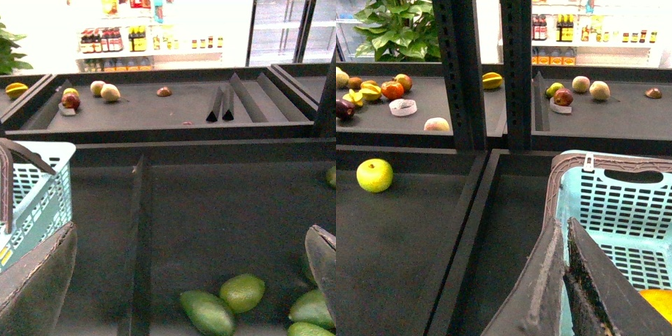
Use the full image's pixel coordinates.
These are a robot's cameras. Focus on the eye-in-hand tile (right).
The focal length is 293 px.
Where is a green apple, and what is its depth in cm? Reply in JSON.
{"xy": [375, 175], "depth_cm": 71.7}
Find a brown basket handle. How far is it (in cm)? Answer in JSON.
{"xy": [653, 166], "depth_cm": 33.0}
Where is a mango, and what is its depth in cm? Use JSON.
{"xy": [670, 307], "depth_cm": 43.6}
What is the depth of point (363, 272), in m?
0.557
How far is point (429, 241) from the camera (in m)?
0.617
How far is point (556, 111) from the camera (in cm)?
116.0
